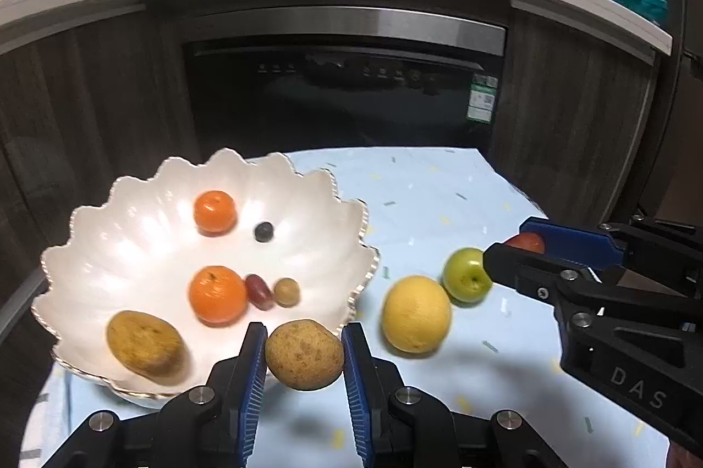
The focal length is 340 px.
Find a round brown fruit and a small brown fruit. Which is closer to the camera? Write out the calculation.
Round brown fruit: pixel (306, 357), depth ≈ 10.1 cm
Small brown fruit: pixel (287, 293), depth ≈ 26.6 cm
Comparison: 10.1 < 26.6
Closer to the camera: round brown fruit
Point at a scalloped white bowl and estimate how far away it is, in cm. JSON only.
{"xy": [135, 251], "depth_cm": 31.5}
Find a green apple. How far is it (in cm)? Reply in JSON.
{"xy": [468, 283], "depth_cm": 25.8}
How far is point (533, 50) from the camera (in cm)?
38.0
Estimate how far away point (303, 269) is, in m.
0.30
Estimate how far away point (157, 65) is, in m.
0.56
